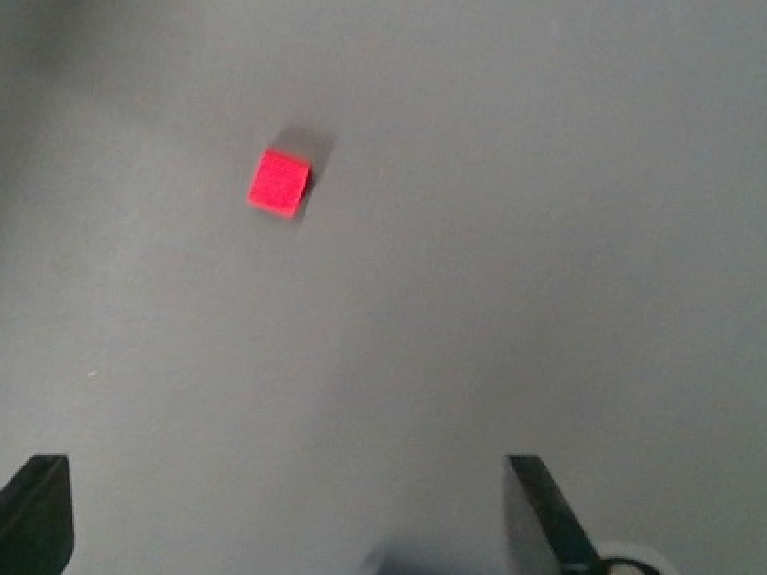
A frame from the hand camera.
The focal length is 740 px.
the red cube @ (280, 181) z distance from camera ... 0.56 m
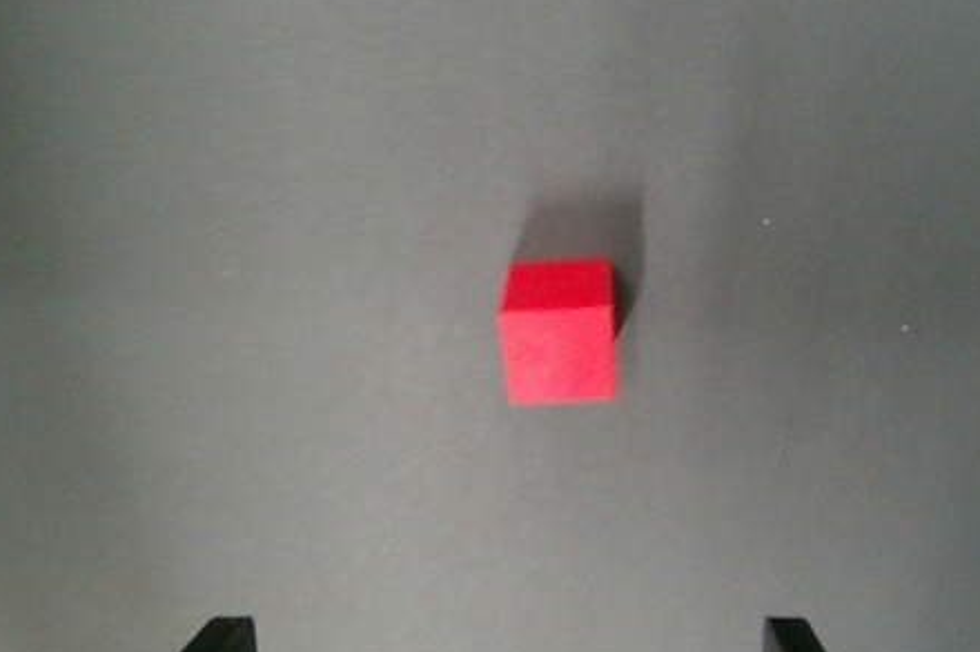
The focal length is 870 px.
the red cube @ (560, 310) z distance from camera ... 0.26 m
